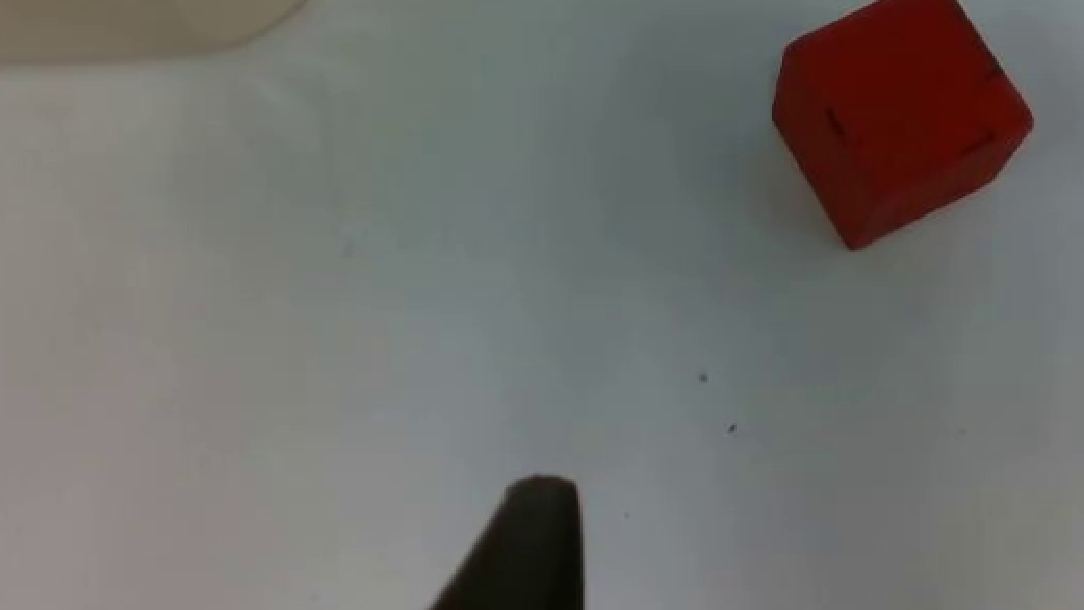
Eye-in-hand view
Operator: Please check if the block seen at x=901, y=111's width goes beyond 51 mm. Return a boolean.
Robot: True
